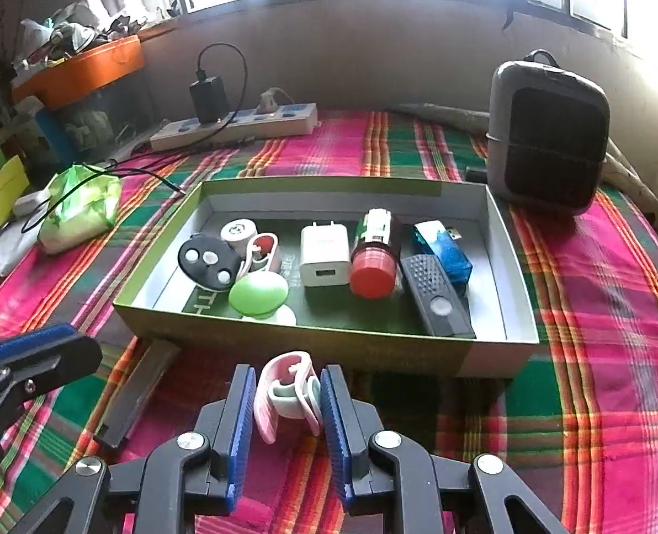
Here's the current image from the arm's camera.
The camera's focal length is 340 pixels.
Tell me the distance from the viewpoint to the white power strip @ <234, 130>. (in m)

0.435 m

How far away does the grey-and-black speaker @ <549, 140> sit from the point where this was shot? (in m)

0.227 m

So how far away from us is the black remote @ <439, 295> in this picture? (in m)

0.181 m

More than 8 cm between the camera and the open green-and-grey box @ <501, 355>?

yes

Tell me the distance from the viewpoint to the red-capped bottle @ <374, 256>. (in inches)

7.8 in

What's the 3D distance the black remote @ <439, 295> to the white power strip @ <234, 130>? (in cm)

37.8 cm

